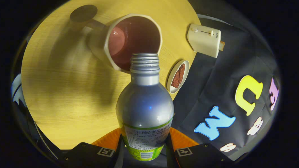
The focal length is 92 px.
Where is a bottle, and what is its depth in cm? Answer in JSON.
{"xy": [145, 104], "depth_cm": 7.6}
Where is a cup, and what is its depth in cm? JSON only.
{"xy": [133, 41], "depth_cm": 14.9}
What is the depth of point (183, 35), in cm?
31.8
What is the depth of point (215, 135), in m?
0.517
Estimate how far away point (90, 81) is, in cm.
18.2
